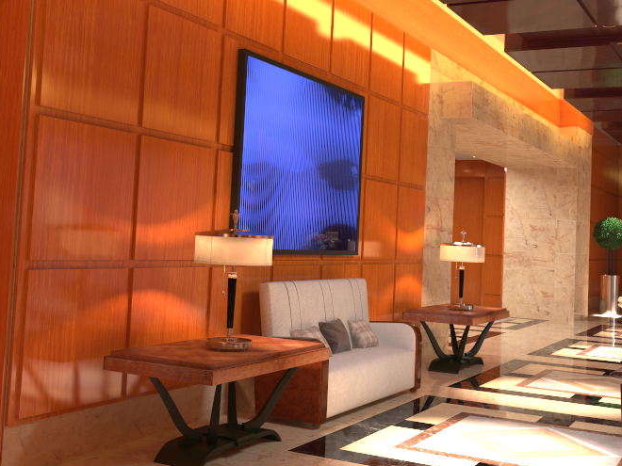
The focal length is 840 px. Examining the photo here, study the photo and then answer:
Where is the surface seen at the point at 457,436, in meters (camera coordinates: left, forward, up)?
(-0.97, 5.60, -1.34)

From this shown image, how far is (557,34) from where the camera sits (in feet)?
26.5

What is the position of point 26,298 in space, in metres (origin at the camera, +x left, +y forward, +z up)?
(1.45, 4.31, -0.33)

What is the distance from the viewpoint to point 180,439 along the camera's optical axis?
190 inches

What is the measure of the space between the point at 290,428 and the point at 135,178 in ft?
6.43

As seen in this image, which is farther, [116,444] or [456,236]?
[456,236]

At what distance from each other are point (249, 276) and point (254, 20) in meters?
1.87

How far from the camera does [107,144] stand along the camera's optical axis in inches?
187

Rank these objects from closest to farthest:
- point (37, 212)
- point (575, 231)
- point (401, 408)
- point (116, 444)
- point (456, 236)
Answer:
point (37, 212)
point (116, 444)
point (401, 408)
point (575, 231)
point (456, 236)

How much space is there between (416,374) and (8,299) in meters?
3.79

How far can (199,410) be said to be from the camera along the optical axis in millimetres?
5730

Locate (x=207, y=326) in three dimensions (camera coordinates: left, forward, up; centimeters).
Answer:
(70, 571, -63)

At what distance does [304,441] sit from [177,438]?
2.80 ft

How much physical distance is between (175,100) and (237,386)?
2149 millimetres

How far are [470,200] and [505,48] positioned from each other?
9.25 metres

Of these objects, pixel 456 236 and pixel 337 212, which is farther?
pixel 456 236

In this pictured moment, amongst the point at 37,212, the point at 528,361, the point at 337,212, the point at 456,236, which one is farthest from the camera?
the point at 456,236

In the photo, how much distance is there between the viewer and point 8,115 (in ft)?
14.1

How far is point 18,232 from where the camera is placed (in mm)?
4288

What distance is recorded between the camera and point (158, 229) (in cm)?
519

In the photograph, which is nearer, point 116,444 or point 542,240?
point 116,444

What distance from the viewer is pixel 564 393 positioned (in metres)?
7.39

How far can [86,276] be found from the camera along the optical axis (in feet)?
15.3
